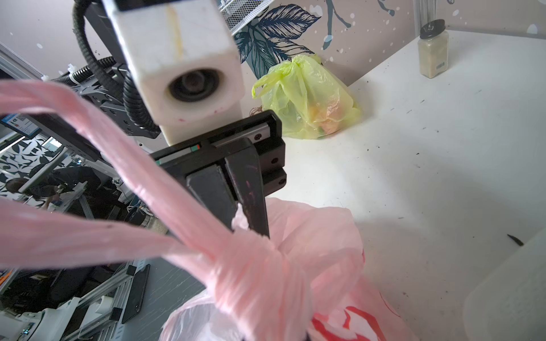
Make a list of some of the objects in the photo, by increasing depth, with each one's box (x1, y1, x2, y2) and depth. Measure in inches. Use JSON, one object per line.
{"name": "glass jar", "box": [418, 19, 449, 78], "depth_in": 16.4}
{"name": "yellow-green plastic bag", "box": [252, 55, 361, 139], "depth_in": 19.8}

